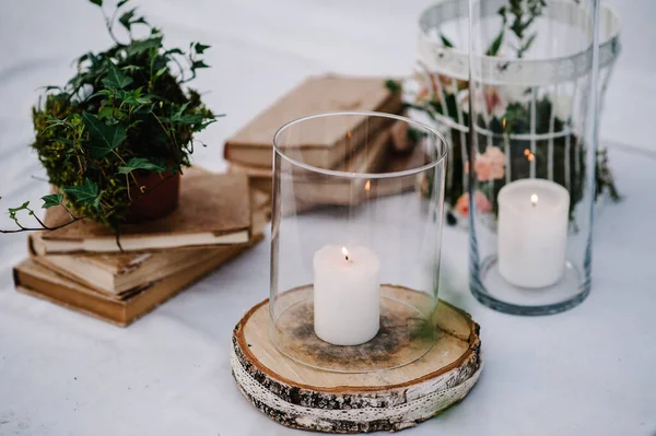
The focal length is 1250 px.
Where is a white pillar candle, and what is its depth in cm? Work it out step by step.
Pixel: (533, 232)
Opposite edges: (530, 286), (535, 179)
Apparent size = √((535 - 530)² + (286 - 179)²) = 107 px
Real size ≈ 10.2 cm
Depth = focal length · real size / apparent size = 1250 · 10.2 / 107 = 119.2 cm
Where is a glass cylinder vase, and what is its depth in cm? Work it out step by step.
Pixel: (355, 240)
Opposite edges: (351, 372), (360, 114)
Apparent size = √((360 - 351)² + (372 - 114)²) = 258 px
Real size ≈ 22.5 cm
Depth = focal length · real size / apparent size = 1250 · 22.5 / 258 = 109.0 cm
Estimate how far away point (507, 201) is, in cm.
119.5
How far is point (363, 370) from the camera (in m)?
1.032
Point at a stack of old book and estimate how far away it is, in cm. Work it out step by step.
Pixel: (145, 250)
Opposite edges: (19, 290), (266, 209)
Apparent size = √((266 - 19)² + (290 - 209)²) = 260 px
Real size ≈ 24.7 cm
Depth = focal length · real size / apparent size = 1250 · 24.7 / 260 = 118.8 cm
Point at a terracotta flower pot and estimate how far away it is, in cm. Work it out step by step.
Pixel: (153, 196)
Opposite edges: (128, 219), (178, 173)
Apparent size = √((178 - 128)² + (219 - 173)²) = 68 px
Real size ≈ 6.4 cm
Depth = focal length · real size / apparent size = 1250 · 6.4 / 68 = 117.6 cm
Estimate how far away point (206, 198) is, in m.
1.234
